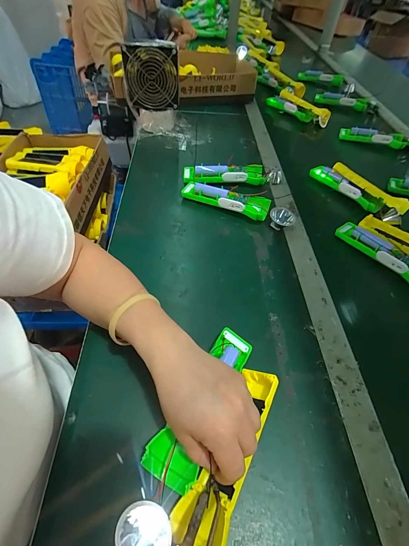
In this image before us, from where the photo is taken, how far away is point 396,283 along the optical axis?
460 millimetres

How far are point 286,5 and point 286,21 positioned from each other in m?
0.08

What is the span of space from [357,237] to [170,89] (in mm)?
529

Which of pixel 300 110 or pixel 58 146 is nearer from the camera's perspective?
pixel 58 146

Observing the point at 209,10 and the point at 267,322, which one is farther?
the point at 209,10

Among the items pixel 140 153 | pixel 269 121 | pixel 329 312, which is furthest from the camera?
pixel 269 121

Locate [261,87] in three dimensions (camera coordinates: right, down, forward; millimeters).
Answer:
(204, -660, 999)

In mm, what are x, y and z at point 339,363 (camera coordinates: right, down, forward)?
(168, 113, 343)

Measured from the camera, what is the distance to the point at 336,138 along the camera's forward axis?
768mm

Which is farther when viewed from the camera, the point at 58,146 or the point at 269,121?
the point at 269,121

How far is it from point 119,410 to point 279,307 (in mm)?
242

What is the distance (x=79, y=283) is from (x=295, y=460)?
0.29 metres

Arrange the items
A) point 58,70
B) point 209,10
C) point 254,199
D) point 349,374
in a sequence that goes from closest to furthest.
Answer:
point 349,374 → point 254,199 → point 209,10 → point 58,70

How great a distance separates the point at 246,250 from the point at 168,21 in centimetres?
118.5

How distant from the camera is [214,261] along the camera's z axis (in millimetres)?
438

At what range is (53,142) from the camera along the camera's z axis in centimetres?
71.5

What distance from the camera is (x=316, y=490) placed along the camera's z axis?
0.855 ft

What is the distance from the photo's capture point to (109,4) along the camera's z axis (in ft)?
3.00

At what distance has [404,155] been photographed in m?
0.75

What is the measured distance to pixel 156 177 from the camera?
575 millimetres

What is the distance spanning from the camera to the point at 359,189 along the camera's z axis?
557mm

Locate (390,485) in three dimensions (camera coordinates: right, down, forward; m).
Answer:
(0.180, 0.207, 0.266)

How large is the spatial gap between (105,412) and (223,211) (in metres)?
0.37
